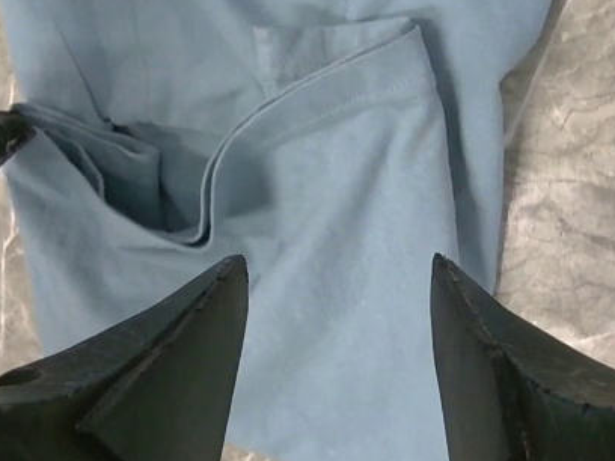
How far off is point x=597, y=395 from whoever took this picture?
It's 6.4 centimetres away.

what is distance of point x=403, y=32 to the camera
22.6 centimetres, roughly.

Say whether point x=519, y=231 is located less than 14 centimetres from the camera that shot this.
No

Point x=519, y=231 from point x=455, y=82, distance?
Around 7.0 centimetres.

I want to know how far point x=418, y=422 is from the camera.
Roughly 30.4 centimetres.

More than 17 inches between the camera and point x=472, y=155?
No

